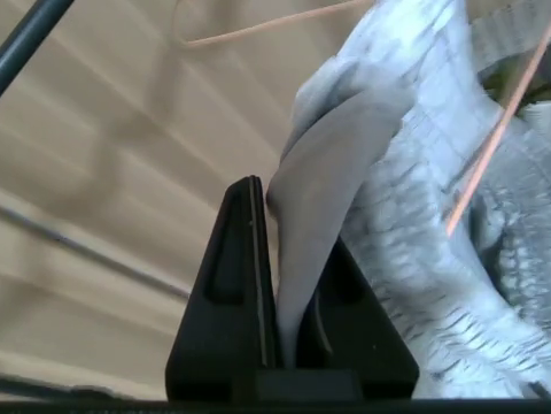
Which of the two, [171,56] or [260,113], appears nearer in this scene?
[171,56]

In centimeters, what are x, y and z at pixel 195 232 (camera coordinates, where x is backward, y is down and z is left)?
(-83.7, 5.8, 18.4)

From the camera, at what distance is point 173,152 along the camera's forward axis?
0.73m

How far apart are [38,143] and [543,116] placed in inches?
34.78

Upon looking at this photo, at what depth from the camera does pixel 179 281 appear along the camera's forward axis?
2.605 feet

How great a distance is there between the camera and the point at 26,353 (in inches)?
24.96

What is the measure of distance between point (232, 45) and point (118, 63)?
238 millimetres

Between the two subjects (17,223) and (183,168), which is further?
(183,168)

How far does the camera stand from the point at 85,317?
29.61 inches

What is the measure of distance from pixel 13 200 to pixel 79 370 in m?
0.39

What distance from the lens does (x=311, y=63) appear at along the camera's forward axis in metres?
0.82

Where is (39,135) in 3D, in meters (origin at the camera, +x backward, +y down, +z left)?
(-0.565, -0.117, 0.382)

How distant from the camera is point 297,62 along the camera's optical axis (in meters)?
0.81

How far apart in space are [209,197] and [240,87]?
235mm

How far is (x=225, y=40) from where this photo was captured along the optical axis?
72.8 centimetres

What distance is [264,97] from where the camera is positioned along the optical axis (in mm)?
837

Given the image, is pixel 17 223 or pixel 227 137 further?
pixel 227 137

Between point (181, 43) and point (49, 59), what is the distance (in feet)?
0.69

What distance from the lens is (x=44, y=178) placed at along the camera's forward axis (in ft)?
1.93

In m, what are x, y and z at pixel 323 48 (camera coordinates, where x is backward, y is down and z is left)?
(-0.821, -0.344, -0.100)

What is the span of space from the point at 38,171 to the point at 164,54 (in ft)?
0.95
